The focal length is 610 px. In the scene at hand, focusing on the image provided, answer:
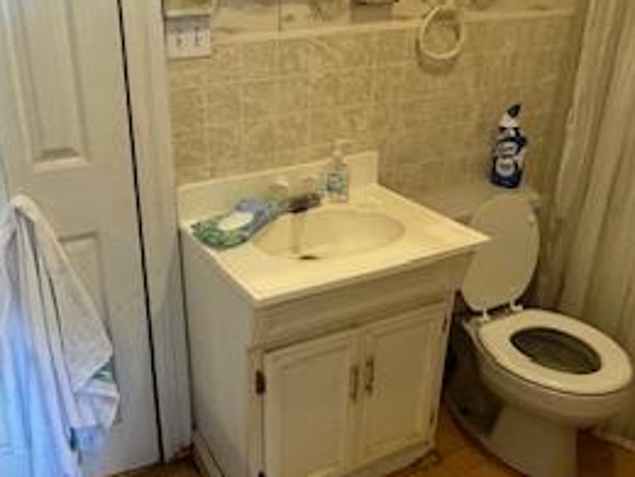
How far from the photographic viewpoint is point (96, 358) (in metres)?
1.46

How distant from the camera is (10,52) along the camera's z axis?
122cm

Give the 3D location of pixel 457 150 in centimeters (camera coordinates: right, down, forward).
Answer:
(43, -28, 206)

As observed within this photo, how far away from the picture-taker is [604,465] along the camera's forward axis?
1.93m

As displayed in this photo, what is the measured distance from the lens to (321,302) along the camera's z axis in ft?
4.42

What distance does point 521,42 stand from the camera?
6.76 ft

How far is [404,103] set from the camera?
1877 mm

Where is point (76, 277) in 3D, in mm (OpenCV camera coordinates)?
(-588, 96, 1397)

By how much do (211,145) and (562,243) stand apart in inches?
50.5

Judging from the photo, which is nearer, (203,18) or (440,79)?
(203,18)

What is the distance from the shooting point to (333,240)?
1.71 m

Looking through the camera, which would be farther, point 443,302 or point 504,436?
point 504,436

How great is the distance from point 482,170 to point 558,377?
0.75 metres

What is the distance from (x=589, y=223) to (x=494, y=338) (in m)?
0.52

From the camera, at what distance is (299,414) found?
58.2 inches

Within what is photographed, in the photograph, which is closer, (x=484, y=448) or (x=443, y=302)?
(x=443, y=302)

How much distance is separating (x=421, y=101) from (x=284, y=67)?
1.63 feet

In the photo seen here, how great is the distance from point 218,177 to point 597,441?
56.5 inches

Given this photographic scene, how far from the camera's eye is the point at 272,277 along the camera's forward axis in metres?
1.31

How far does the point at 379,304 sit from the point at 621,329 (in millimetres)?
970

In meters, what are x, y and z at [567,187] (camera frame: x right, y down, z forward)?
(0.79, -0.16, 2.16)
